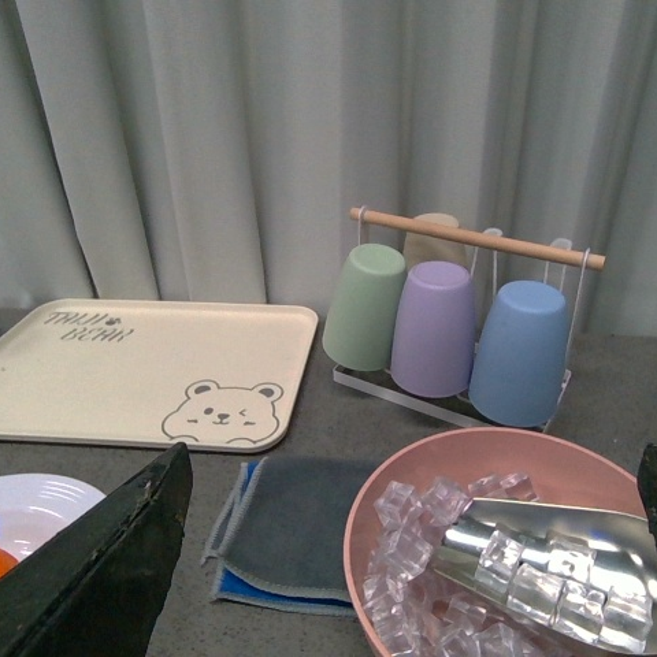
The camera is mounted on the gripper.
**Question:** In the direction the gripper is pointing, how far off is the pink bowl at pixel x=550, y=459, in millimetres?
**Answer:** Looks like 208 mm.

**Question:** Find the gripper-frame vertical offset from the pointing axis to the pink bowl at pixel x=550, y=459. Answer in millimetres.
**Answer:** Shift 194 mm down.

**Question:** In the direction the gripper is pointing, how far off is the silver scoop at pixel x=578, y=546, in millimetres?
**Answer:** Looks like 131 mm.

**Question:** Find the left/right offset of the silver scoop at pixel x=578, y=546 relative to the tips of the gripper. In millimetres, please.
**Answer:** I'd say 116 mm to the right.

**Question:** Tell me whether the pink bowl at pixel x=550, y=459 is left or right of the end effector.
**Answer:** Right, that's it.

